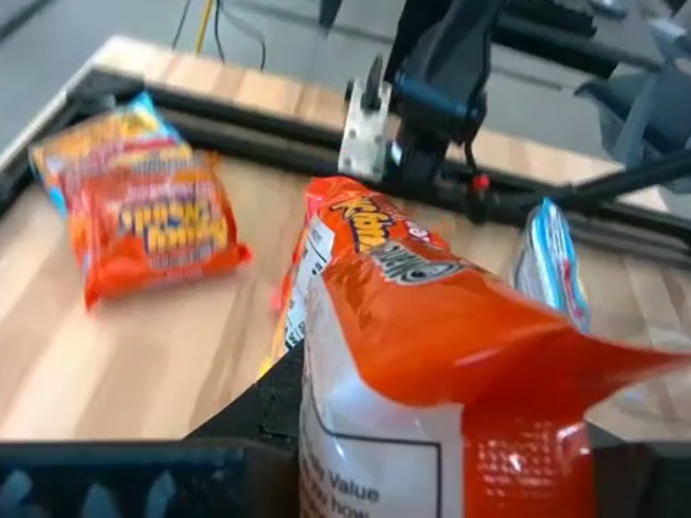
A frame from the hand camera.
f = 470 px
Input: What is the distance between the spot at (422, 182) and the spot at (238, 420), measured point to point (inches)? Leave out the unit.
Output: 18.4
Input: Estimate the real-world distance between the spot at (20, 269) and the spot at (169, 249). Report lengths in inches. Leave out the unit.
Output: 4.8
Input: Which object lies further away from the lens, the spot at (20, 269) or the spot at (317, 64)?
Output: spot at (317, 64)
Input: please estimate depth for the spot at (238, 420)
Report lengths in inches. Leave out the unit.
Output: 2.5
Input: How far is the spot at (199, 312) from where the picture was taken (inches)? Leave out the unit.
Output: 15.1
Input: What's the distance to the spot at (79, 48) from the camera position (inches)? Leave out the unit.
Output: 76.8
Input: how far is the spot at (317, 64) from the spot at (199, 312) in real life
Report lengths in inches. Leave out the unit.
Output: 81.5
